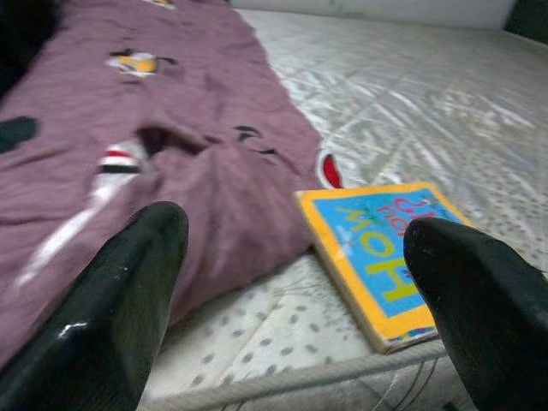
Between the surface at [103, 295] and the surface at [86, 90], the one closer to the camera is the surface at [103, 295].
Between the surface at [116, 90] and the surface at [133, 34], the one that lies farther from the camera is the surface at [133, 34].
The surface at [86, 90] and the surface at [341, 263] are 17in apart.
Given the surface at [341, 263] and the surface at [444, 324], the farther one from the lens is the surface at [341, 263].
